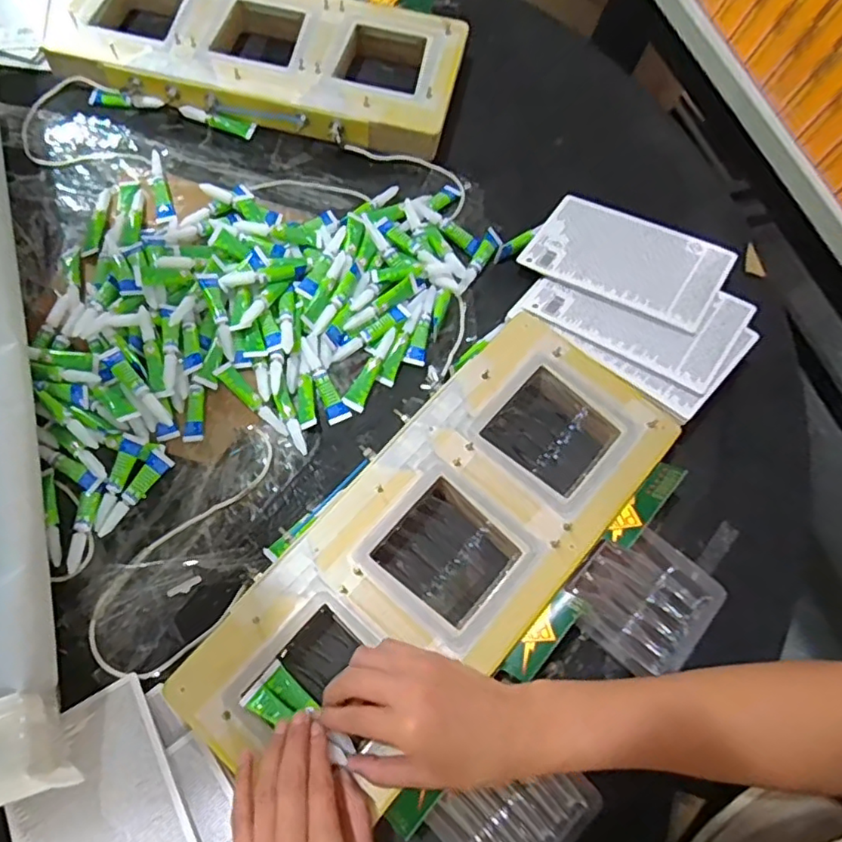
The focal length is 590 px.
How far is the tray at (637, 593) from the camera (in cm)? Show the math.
Edges: (590, 557), (696, 646)
True span ≈ 11.0 cm
Span in pixels = sqrt((696 - 590)^2 + (646 - 557)^2) = 138 px
Distance = focal length * true span / span in pixels = 590 * 11.0 / 138 = 47.0 cm
